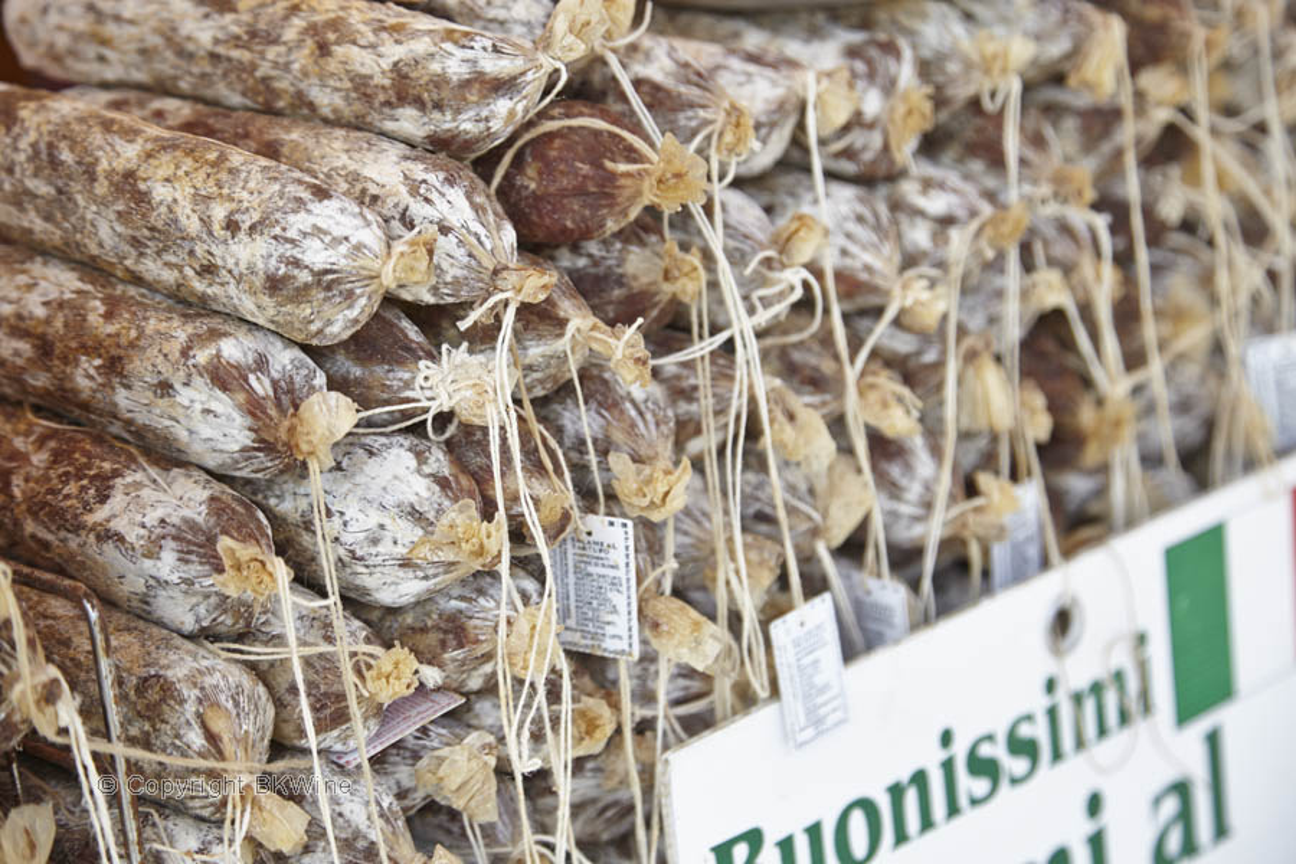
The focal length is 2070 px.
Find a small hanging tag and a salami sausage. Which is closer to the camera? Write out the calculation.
Small hanging tag: at (810, 670), depth ≈ 73.7 cm
Salami sausage: at (373, 186), depth ≈ 65.0 cm
Compare the depths: 65.0 < 73.7
Closer to the camera: salami sausage
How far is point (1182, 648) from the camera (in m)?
0.906
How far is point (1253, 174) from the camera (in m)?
0.986
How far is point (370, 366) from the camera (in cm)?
65.5
